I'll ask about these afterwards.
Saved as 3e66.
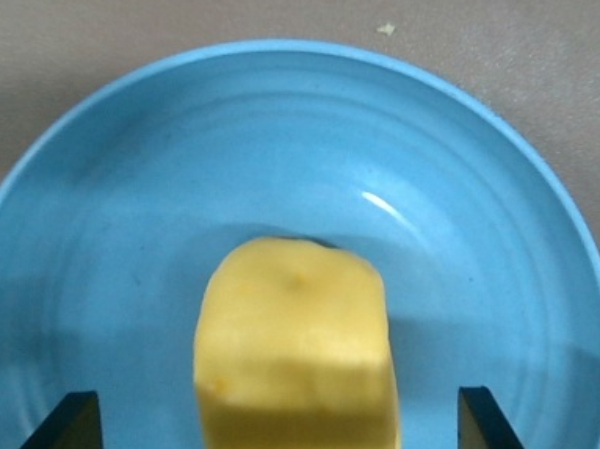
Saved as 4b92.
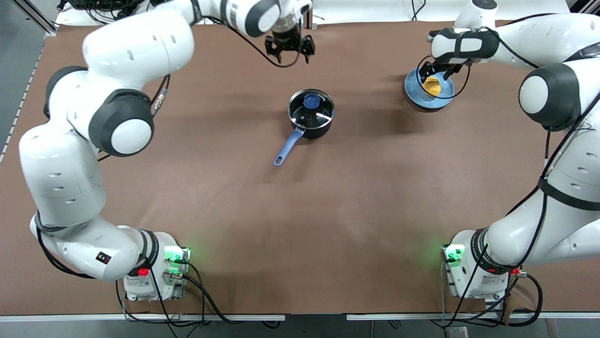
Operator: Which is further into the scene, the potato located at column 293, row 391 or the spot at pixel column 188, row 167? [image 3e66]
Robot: spot at pixel column 188, row 167
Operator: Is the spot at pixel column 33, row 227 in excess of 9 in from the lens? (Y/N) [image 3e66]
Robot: N
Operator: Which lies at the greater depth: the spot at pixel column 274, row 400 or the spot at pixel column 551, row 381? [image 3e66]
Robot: spot at pixel column 551, row 381
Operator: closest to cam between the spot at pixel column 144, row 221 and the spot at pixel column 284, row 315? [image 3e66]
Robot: spot at pixel column 284, row 315
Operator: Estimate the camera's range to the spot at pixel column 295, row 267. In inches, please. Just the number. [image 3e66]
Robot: 6.5
